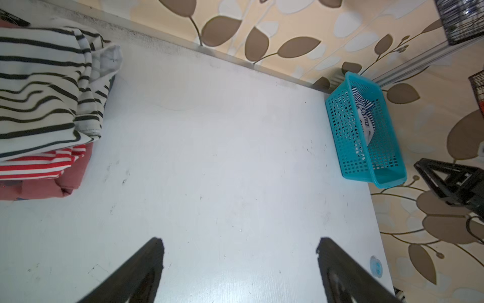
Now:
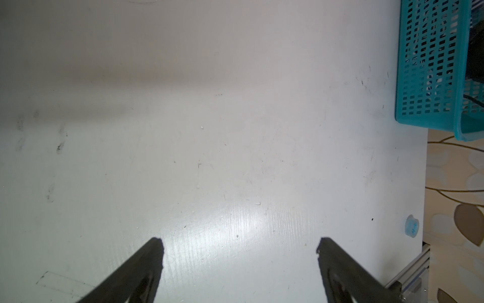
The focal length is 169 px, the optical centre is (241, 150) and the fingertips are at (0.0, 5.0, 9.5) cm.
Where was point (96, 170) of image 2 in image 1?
[140, 196]
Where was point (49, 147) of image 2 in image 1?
[119, 180]
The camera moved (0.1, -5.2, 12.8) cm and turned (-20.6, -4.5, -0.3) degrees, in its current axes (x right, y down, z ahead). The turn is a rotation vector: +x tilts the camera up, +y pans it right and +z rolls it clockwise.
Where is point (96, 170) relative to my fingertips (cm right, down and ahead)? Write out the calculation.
Same point in image 1: (140, 196)
Lens distortion: small
Corrected for the turn = (140, 196) rotated by (20.6, 4.5, 0.3) degrees = (160, 133)
Shift in x = 160 - 96 = 64 px
Pixels from centre = 160 - 241 = -81 px
Depth = (focal length × move right - pixels from centre × move ahead) / shift = (169 × 0.1 - (-81) × 12.8) / 64 = (16.9 - (-1036.8)) / 64 = 1053.7 / 64 = 16.5 cm
Right of the camera ≈ -14.2 cm
Down from the camera ≈ 1.8 cm
From the fingertips = (right, down, depth) - fingertips = (-14.2, 1.8, 16.5) - (0.0, 5.0, 9.5) = (-14.2, -3.2, 7.0) cm
Between the fingers? no
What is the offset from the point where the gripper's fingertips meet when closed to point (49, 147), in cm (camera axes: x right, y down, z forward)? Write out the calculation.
Same point in image 1: (119, 180)
Lens distortion: small
Corrected for the turn = (119, 180) rotated by (20.6, 4.5, 0.3) degrees = (138, 118)
Shift in x = 138 - 49 = 89 px
Pixels from centre = 138 - 241 = -103 px
Depth = (focal length × move right - pixels from centre × move ahead) / shift = (169 × 0.1 - (-103) × 12.8) / 89 = (16.9 - (-1318.4)) / 89 = 1335.3 / 89 = 15.0 cm
Right of the camera = (x - centre x) × depth / focal length = (49 - 241) × 15.0 / 169 = -17.0 cm
Down from the camera = (y - centre y) × depth / focal length = (147 - 150) × 15.0 / 169 = -0.3 cm
From the fingertips = (right, down, depth) - fingertips = (-17.0, -0.3, 15.0) - (0.0, 5.0, 9.5) = (-17.0, -5.3, 5.5) cm
Between the fingers? no
